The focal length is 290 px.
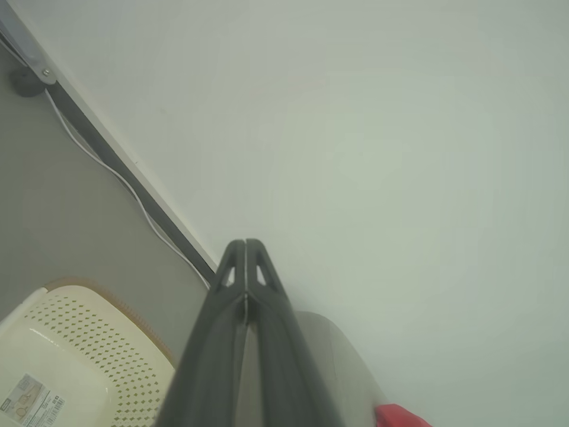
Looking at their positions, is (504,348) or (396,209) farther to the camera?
(504,348)

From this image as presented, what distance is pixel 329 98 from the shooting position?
0.592m

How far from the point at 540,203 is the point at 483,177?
0.158 metres

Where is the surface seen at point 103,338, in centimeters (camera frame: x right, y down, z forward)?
(-29.0, 20.1, 42.4)

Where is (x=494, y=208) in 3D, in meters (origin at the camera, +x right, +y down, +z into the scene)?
(0.479, -0.011, 0.703)

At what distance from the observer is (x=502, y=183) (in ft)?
2.196

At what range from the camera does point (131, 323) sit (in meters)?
0.411

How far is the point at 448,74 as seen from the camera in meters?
0.561

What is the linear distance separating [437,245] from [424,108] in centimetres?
34.9

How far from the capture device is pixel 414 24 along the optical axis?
0.521 metres

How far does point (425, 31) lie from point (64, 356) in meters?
0.819

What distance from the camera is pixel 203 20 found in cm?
52.5

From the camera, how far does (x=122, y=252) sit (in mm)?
623

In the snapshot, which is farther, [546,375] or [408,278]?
[546,375]

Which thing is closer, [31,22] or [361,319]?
[31,22]

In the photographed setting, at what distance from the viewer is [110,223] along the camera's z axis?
622mm

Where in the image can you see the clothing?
(398, 416)

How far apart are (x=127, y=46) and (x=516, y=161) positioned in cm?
82.9
